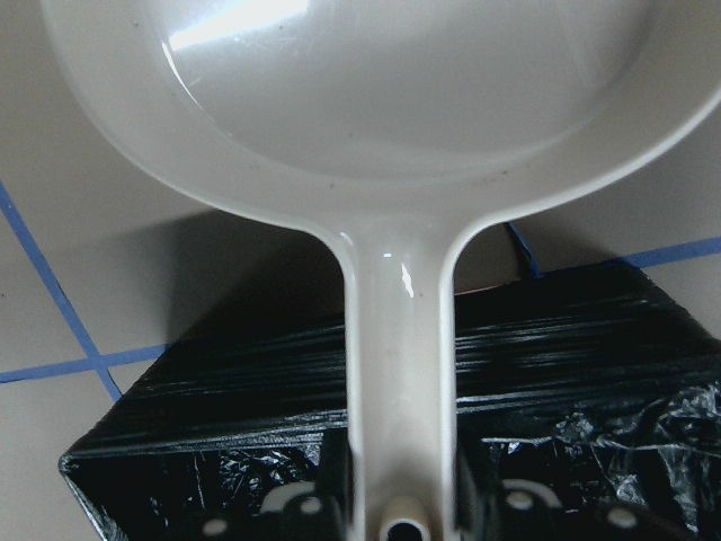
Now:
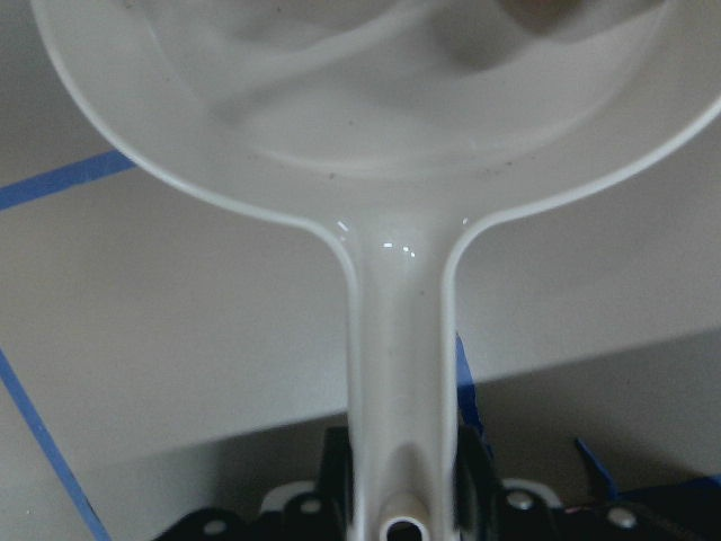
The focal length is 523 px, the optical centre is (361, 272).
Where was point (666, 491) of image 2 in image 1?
[582, 270]
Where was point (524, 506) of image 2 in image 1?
on the gripper
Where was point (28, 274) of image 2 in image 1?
out of view
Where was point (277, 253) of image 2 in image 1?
hidden
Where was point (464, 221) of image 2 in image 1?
moved
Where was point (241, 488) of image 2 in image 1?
[200, 269]
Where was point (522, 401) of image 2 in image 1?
hidden
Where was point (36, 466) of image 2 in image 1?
[7, 246]
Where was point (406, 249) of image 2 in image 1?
moved
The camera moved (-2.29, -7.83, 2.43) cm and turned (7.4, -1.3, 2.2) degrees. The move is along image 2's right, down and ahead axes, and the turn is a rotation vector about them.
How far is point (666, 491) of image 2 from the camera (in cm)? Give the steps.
In image 1: (582, 270)
Lens distortion: small
Corrected for the turn = (582, 270) rotated by (-7.4, 1.3, -2.2) degrees = (599, 329)
Shift in y = 329 - 491 = -162 px
Pixels from centre = 329 - 272 = 57 px
Depth = (focal length × move down - pixels from centre × move ahead) / shift = (523 × (-7.83) - 57 × 2.43) / (-162) = (-4095.09 - 138.51) / (-162) = -4233.6 / (-162) = 26.1 cm
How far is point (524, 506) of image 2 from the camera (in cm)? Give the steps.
In image 1: it moves with the camera, so can't triangulate
Depth ≈ 11.1 cm
